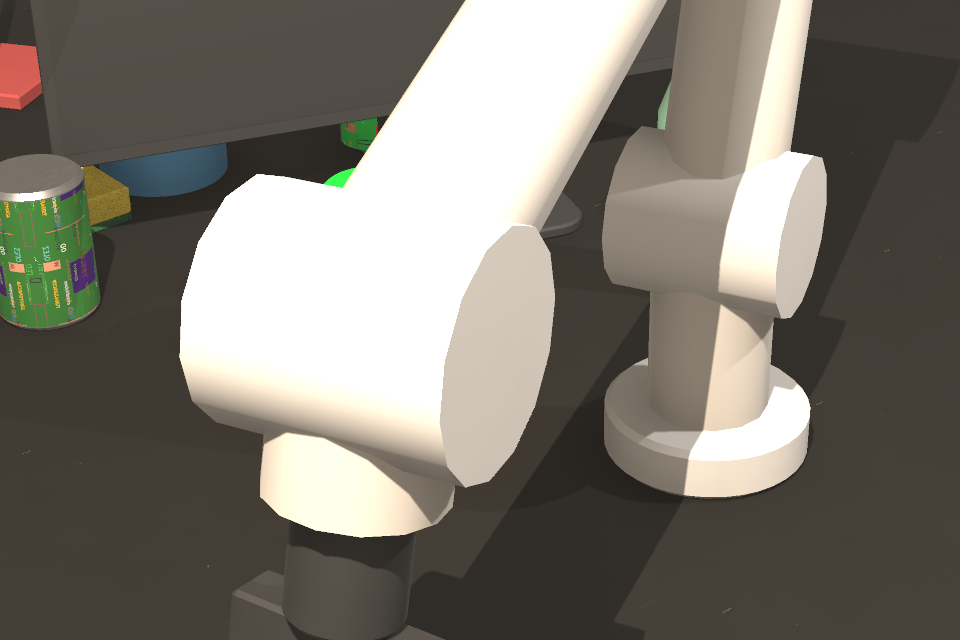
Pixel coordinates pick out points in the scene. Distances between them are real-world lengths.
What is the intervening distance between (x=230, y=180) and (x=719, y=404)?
0.576 metres

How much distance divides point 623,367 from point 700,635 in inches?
11.47

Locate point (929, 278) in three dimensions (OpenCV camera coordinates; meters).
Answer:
(0.337, -0.031, 1.410)

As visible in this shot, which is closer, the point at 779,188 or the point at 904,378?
the point at 779,188

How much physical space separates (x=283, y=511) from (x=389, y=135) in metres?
0.153

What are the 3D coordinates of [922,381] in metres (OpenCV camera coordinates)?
(0.302, 0.042, 1.284)

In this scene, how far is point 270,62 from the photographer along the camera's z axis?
4.625 feet

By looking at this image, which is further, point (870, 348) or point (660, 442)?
point (870, 348)

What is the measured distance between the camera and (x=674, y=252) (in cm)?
110.5

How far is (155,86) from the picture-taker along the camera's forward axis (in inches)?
54.56

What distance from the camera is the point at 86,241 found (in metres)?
1.357

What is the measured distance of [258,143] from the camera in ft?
5.397

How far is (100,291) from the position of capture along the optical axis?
141.6 cm

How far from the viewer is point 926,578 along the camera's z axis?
1.095m

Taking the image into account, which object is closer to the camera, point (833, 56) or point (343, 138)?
point (343, 138)

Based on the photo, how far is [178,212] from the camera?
153.0 cm

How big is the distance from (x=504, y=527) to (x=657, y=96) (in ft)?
2.224

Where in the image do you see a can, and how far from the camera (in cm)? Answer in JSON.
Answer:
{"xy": [45, 243], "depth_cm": 132.9}
